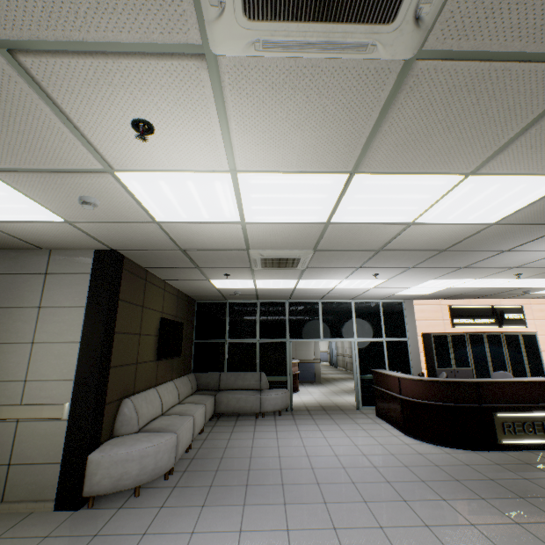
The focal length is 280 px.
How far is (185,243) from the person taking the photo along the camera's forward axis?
12.9 ft

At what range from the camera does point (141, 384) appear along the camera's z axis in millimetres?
5164

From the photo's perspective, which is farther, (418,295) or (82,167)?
(418,295)

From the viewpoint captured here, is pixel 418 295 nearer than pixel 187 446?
No

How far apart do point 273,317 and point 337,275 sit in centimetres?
366

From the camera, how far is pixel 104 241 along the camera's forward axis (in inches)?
152

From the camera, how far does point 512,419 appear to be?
516cm

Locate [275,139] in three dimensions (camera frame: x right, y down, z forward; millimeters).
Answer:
(22, -926, 1955)

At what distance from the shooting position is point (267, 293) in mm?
7861

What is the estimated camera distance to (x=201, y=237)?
3.75 metres

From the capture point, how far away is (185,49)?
137 cm

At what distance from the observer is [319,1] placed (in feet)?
3.67

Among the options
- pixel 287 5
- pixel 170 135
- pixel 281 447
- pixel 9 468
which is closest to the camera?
pixel 287 5

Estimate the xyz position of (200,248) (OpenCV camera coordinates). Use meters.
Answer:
(-1.06, -0.36, 4.16)

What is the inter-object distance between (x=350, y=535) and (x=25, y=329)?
15.6 ft

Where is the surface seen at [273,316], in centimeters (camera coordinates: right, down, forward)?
(5, 142, 902)

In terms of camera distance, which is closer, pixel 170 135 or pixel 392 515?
pixel 170 135

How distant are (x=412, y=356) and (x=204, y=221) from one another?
8.20 metres

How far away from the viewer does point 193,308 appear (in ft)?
29.0

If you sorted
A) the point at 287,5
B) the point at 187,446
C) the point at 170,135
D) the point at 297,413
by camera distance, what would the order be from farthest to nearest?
the point at 297,413 > the point at 187,446 > the point at 170,135 > the point at 287,5

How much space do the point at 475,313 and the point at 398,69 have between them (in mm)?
9963

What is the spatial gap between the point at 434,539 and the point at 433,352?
633cm

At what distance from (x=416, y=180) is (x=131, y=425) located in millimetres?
4951
